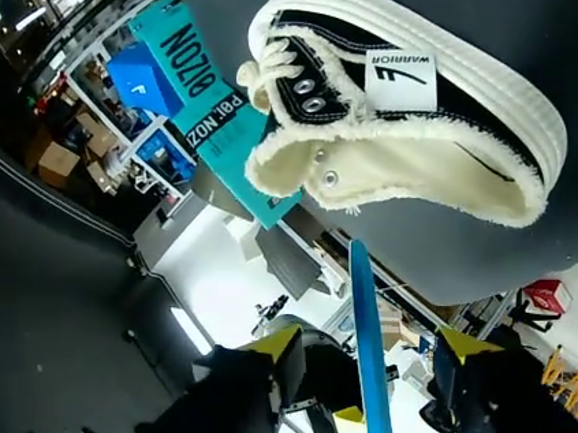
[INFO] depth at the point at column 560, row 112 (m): 0.1
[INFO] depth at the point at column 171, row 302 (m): 3.1
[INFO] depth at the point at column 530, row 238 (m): 0.2
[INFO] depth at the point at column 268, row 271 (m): 3.3
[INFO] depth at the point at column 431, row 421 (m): 1.3
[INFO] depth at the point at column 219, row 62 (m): 0.5
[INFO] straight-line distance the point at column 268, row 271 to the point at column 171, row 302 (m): 1.3
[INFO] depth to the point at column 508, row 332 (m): 1.3
